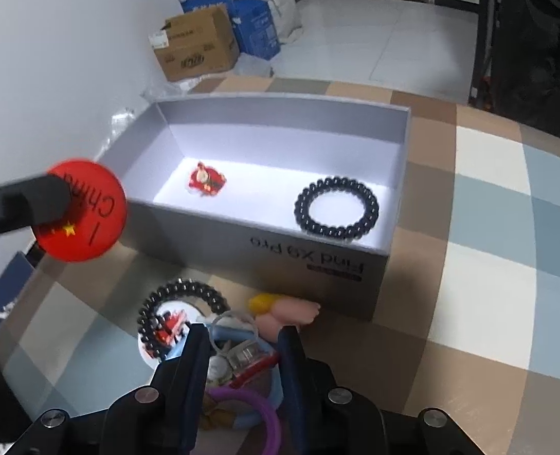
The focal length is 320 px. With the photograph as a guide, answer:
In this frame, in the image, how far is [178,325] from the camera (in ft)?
0.530

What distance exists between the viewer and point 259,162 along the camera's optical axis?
0.232m

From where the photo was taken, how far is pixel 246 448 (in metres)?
0.121

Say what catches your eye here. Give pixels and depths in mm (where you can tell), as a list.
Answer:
- box (277, 250): 129 mm
- black bead bracelet (337, 206)
- red-topped ring (206, 179)
- checked tablecloth (519, 286)

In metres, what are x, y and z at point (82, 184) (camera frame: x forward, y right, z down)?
(0.108, -0.078, -0.019)

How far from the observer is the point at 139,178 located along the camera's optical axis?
0.705ft

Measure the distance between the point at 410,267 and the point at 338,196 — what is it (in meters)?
0.066

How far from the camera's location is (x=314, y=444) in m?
0.060

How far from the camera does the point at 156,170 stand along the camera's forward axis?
23.2cm

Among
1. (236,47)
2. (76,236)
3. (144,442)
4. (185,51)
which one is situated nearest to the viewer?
(144,442)

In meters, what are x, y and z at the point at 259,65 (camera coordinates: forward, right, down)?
(1.096, -0.062, -0.618)

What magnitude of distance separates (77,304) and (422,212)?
0.795 ft

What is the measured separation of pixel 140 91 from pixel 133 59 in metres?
0.131

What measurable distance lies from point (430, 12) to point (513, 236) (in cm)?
212.6

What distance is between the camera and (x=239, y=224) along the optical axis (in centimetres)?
12.4

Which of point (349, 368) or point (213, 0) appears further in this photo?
point (213, 0)

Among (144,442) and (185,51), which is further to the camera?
(185,51)

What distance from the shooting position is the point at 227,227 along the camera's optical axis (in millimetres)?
131
